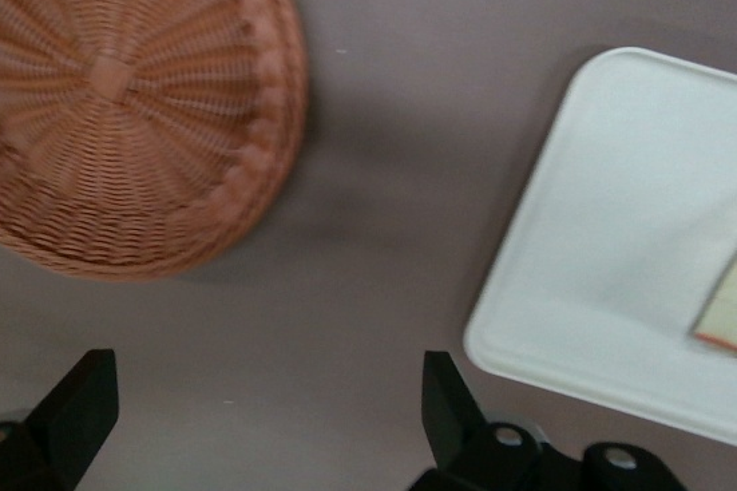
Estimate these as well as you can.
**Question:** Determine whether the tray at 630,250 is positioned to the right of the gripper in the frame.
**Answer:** Yep.

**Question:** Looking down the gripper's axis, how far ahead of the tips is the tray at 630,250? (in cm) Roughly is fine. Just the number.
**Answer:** 22

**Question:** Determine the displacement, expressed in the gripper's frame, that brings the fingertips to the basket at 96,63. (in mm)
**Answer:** 145 left, 108 up, 239 forward

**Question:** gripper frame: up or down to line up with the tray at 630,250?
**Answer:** down

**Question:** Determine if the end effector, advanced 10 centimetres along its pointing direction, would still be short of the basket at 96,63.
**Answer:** Yep.

